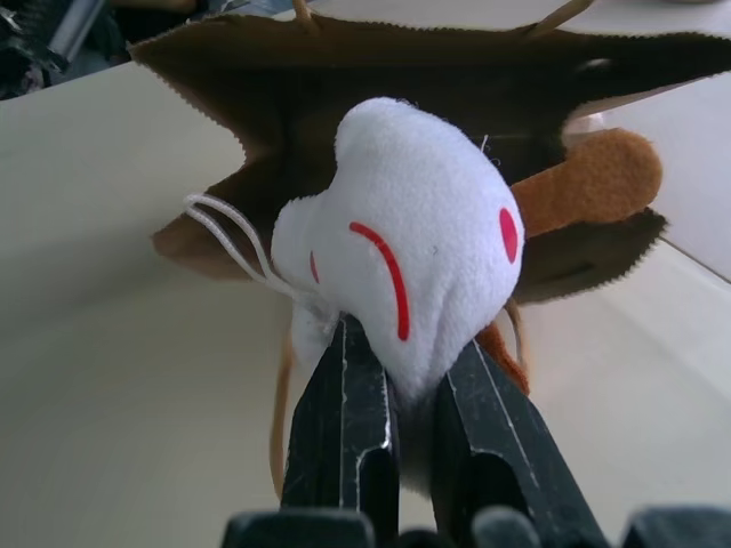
What is the depth value of the spot at [409, 293] in mm? Digits only. Answer: 68
Quick sanity check: the spot at [476, 268] more than 40 millimetres out from the camera? Answer: yes
Depth estimate for the spot at [511, 252], please. Report lengths in mm. Digits only. Answer: 72
Do you think the spot at [675, 257] or the spot at [412, 174] is closer to the camera? Answer: spot at [412, 174]
What's the z-distance of the spot at [340, 329] from the camera in mm? Digits only. Answer: 73
Any idea how far the spot at [511, 252] is from the spot at [340, 329] in mm? Digits only. Answer: 30
Using depth, how far is the spot at [409, 293] from the spot at [412, 174] in mm? Digits only. Answer: 21
Depth reading at the spot at [354, 183] in mm? Digits only. Answer: 80
